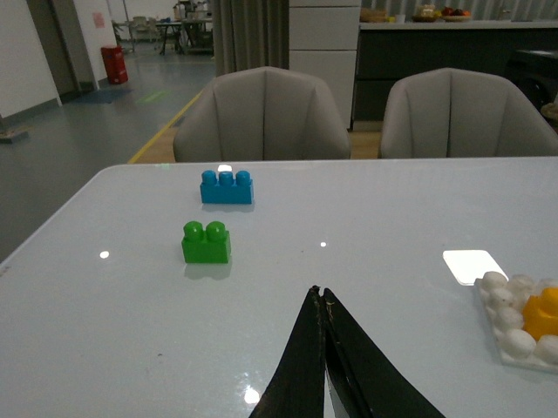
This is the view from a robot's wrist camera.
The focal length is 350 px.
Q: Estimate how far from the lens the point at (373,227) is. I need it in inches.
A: About 23.3 in.
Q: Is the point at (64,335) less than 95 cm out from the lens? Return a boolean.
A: True
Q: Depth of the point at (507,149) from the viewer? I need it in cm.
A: About 98.9 cm.
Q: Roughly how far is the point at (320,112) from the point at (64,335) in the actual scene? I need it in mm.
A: About 778 mm.
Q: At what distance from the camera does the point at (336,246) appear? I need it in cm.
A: About 54.5 cm.
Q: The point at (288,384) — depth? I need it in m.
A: About 0.065 m.
